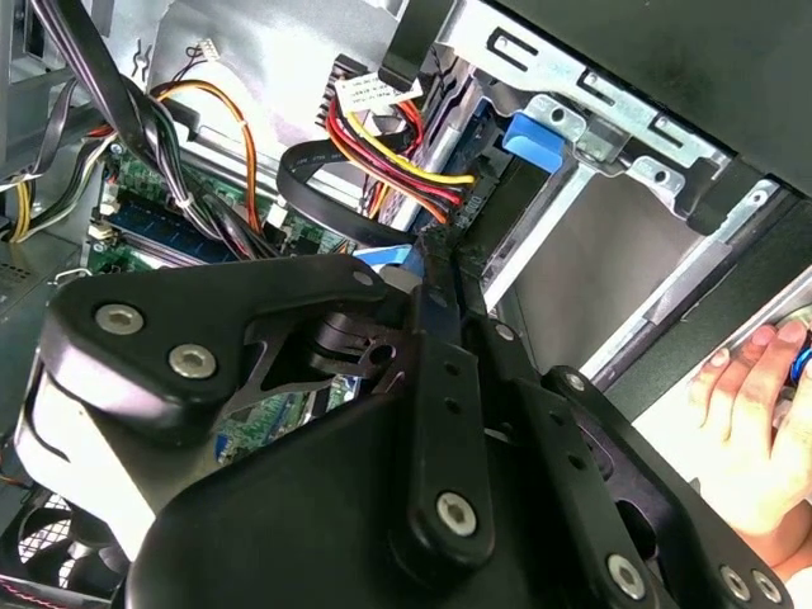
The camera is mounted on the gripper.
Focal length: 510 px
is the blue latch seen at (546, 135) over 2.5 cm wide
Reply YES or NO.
NO

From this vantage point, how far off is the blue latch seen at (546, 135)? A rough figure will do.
around 14 cm

